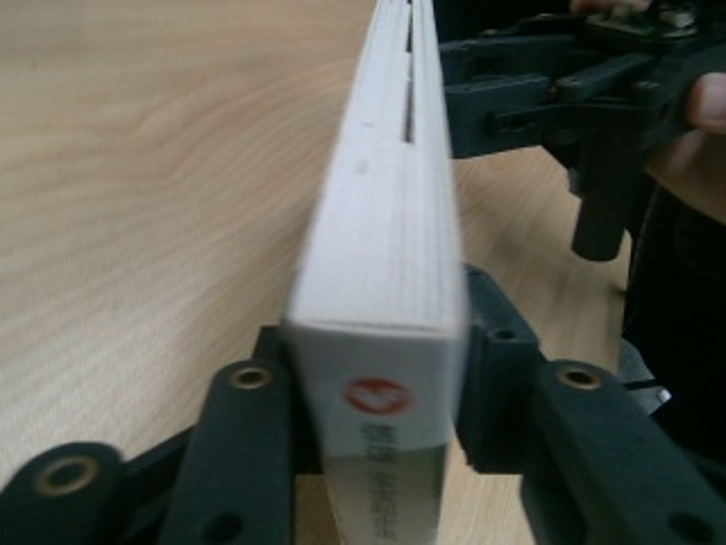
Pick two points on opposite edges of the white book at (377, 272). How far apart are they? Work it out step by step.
Physical size ≈ 2.2 cm
Opposite edges: (298, 272), (461, 272)
Apparent size = 461 − 298 = 163 px
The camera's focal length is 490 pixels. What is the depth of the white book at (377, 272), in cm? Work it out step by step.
Depth = focal length × physical size ÷ apparent size = 490 × 2.2 ÷ 163 = 6.6 cm
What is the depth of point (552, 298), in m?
0.300
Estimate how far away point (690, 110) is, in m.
0.177
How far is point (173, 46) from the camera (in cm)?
24.8
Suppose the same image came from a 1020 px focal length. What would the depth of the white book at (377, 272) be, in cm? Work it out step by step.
Depth = focal length × physical size ÷ apparent size = 1020 × 2.2 ÷ 163 = 13.8 cm
